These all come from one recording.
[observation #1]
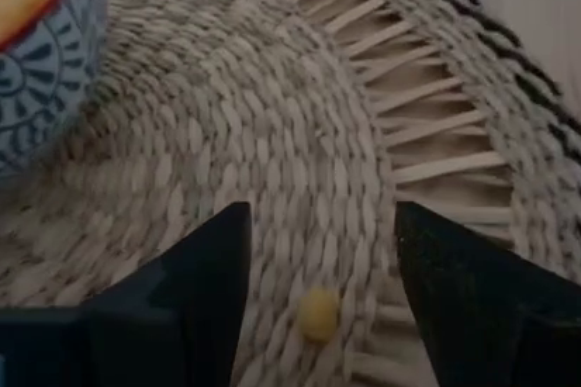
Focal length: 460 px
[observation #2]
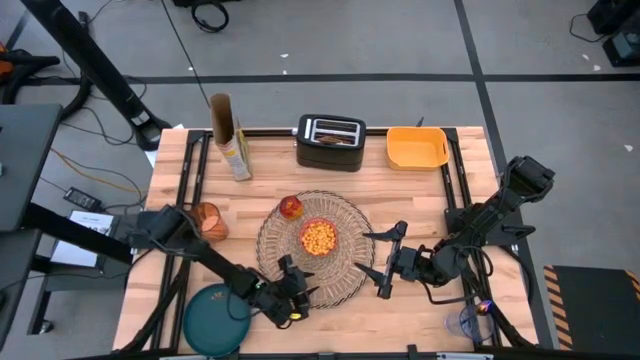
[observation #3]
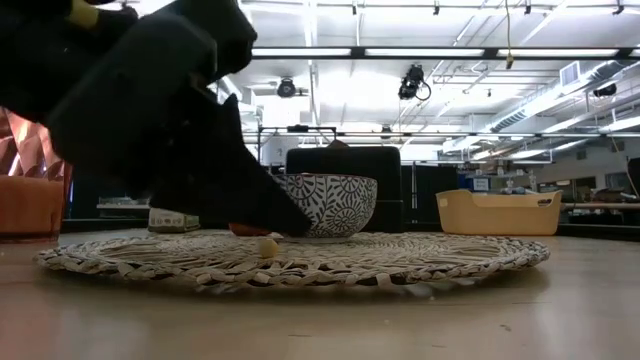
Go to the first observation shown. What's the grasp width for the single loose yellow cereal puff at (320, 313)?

1.1 centimetres

